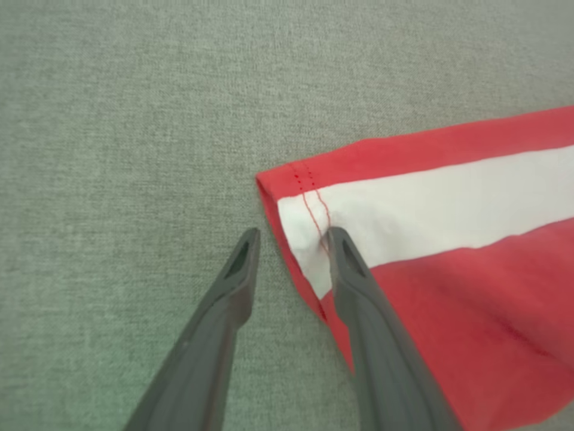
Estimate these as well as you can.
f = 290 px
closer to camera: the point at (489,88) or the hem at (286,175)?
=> The hem at (286,175)
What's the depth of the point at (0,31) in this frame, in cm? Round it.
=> 12 centimeters
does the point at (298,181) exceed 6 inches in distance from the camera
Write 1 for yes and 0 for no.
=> 0
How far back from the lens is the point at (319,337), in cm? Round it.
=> 11 centimeters
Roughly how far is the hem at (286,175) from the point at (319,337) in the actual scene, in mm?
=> 67 millimeters
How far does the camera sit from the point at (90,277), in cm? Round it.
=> 10 centimeters
